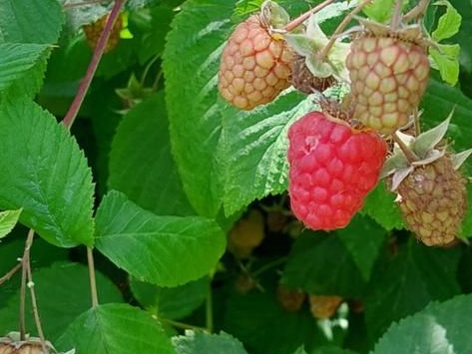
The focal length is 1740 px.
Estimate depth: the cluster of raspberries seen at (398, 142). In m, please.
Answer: 0.321 m.
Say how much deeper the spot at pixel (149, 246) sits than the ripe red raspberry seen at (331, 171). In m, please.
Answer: 0.065 m.
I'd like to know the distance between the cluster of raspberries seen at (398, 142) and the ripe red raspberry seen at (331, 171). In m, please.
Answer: 0.019 m.
